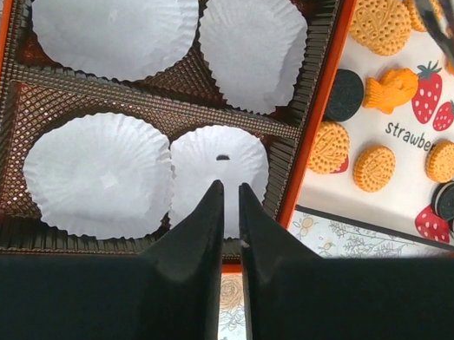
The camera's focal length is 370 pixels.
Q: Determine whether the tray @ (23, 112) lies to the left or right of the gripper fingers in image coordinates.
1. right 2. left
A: 2. left
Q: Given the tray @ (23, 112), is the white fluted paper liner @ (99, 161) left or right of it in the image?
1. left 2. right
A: 2. right
